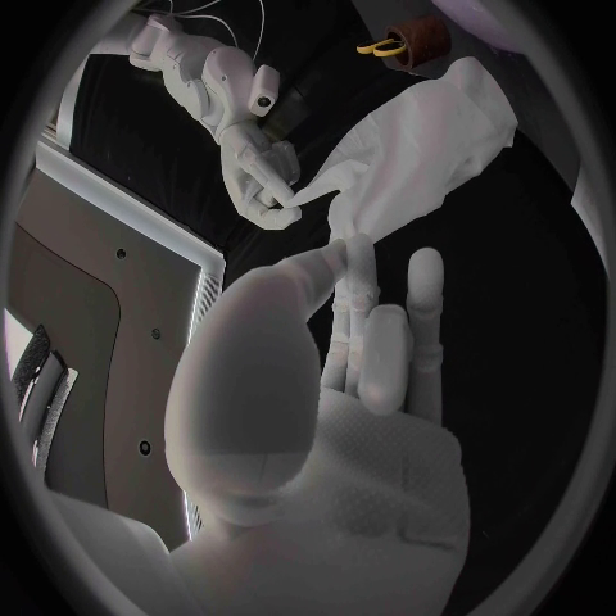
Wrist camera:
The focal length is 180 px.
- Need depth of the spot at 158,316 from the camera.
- 95.9cm
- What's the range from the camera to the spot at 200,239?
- 133.2cm
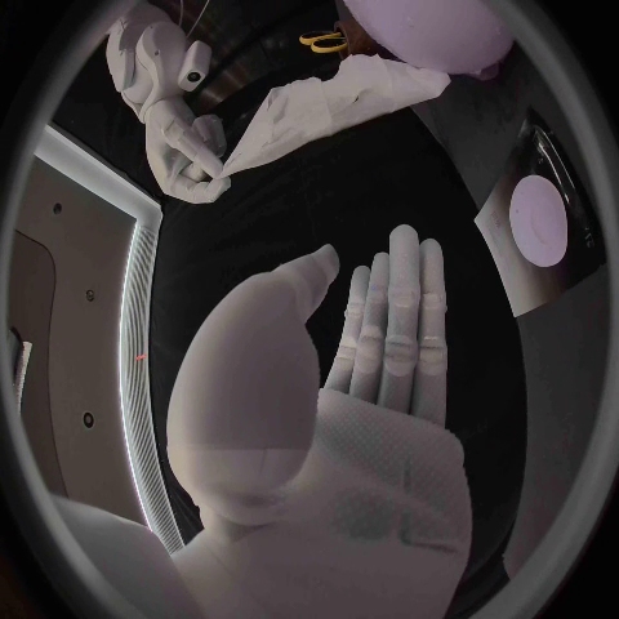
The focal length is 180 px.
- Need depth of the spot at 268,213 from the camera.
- 71.9cm
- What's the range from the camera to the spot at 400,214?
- 51.1cm
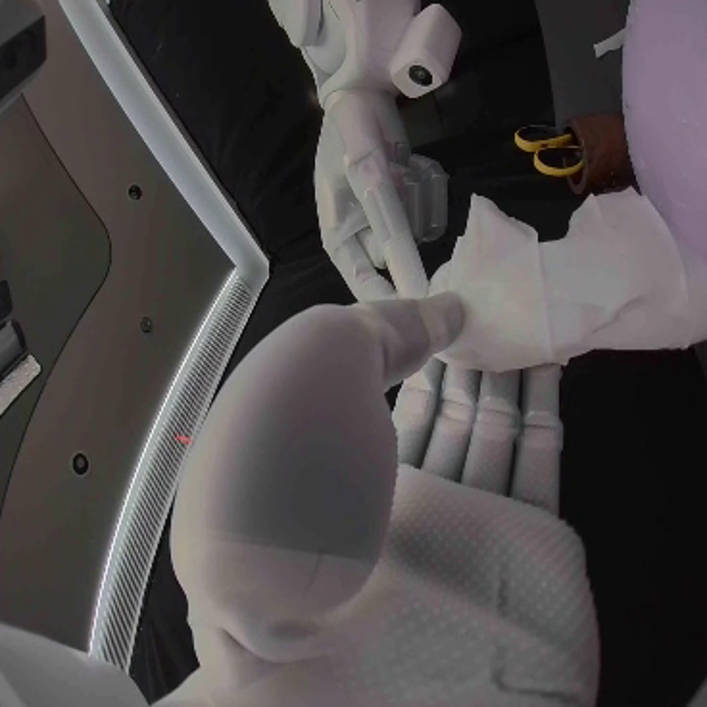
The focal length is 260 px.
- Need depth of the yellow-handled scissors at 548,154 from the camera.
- 23.0cm
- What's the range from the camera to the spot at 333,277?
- 119.3cm
